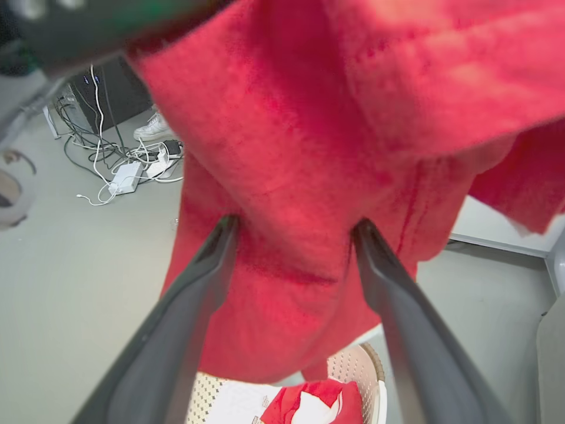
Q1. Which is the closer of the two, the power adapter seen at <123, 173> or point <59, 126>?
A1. The power adapter seen at <123, 173>.

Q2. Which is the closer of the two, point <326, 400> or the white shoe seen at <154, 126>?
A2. Point <326, 400>.

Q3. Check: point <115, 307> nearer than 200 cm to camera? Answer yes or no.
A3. Yes.

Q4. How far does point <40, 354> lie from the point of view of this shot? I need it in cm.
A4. About 65.5 cm.

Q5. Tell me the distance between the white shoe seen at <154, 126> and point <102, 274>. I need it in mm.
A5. About 929 mm.

